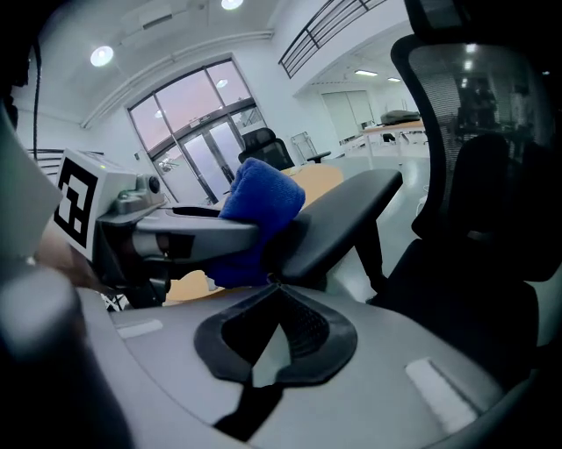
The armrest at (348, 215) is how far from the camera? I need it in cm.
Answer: 13.6cm.
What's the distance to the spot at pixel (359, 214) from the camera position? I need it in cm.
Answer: 13.0cm.
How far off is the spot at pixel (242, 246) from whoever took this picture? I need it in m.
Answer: 0.115m.
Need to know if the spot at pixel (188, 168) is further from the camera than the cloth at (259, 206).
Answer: Yes.
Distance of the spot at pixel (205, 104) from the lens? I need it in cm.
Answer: 285.1cm.
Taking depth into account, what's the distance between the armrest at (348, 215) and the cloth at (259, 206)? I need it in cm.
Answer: 9.5cm.
